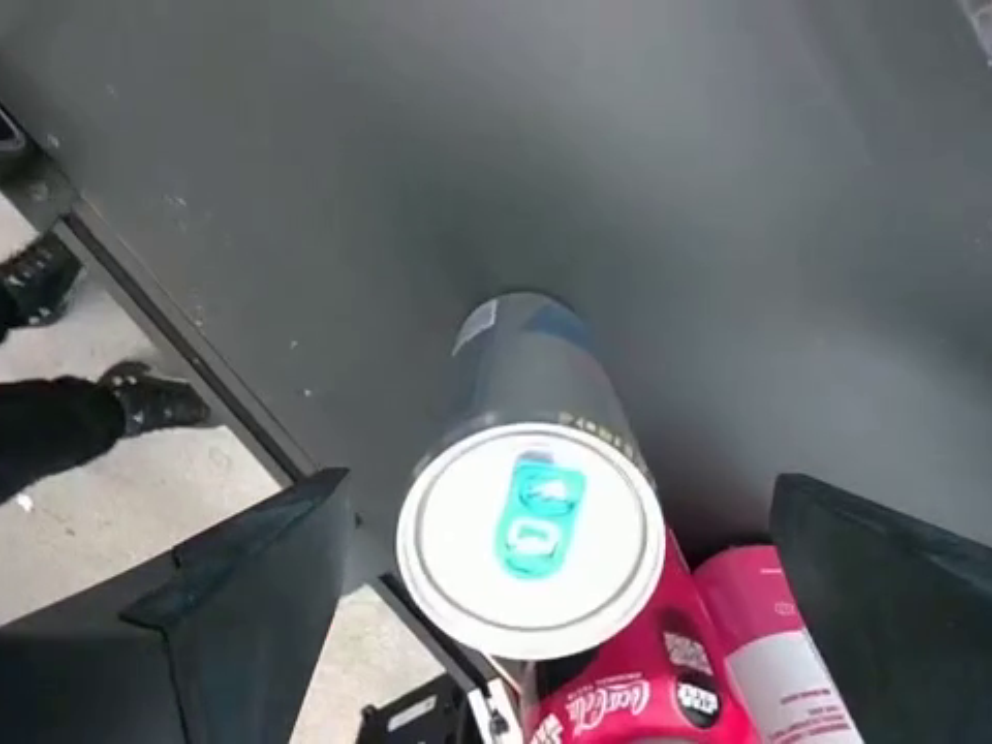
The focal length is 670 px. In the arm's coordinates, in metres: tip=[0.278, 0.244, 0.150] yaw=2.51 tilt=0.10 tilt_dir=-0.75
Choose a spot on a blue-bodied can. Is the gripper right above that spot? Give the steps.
Blue-bodied can: at (530, 546)
Going straight down, the gripper lands at: (568, 424)
Gap right in the image ≈ -0.008 m
Gap up in the image ≈ -0.025 m
Image right, in the arm's axes = (cos(yaw), sin(yaw)) = (cos(2.51), sin(2.51)) = (-0.807, 0.590)
Image up, in the arm's axes = (-sin(yaw), cos(yaw)) = (-0.590, -0.807)
Move = gap right × image right + gap up × image up = -0.008 × (-0.807, 0.590) + (-0.025) × (-0.590, -0.807) = (0.021, 0.015) m
New position = tip + move = (0.278, 0.244) + (0.021, 0.015) = (0.299, 0.259) m
Length of the move = √(0.021² + 0.015²) = 0.026 m
Lined up (within 0.02 m)? 0.026 ≥ 0.02, so no
